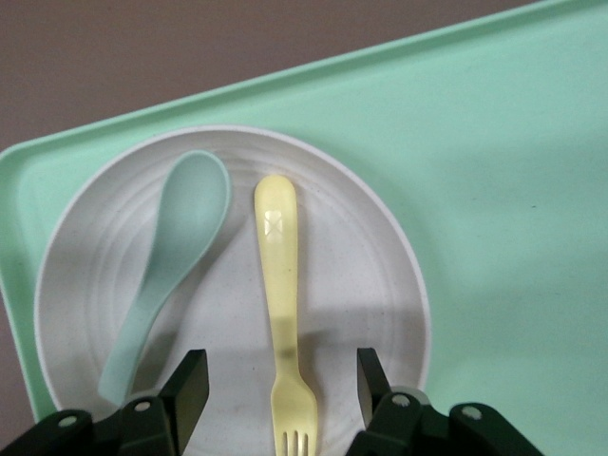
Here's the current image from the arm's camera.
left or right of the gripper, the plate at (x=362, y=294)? Right for the plate at (x=362, y=294).
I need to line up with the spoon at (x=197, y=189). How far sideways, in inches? About 1.7 in to the left.
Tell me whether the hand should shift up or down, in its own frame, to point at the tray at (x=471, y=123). In the gripper's own frame, the vertical direction toward the tray at (x=471, y=123) is up.
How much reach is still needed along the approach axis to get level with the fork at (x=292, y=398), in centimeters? About 1.9 cm, forward only.
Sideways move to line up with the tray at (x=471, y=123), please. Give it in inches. For the tray at (x=471, y=123): 3.7 in to the right.
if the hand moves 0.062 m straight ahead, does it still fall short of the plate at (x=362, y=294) no
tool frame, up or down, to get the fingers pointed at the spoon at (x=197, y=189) For pointing at the spoon at (x=197, y=189), the required vertical shift in the gripper's own frame is up.
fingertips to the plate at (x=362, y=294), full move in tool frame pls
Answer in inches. Measured from the fingertips in gripper coordinates, the plate at (x=362, y=294) lies 1.6 in to the right, 0.8 in up and 1.3 in forward.
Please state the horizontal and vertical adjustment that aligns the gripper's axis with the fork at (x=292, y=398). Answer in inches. The sideways and vertical offset from the gripper's axis to the fork at (x=292, y=398) is 0.1 in to the right and 1.1 in down.
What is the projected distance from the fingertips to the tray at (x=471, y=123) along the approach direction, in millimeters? About 33 mm along the axis.
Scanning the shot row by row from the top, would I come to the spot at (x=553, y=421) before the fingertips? No.
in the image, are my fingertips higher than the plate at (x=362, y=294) No.
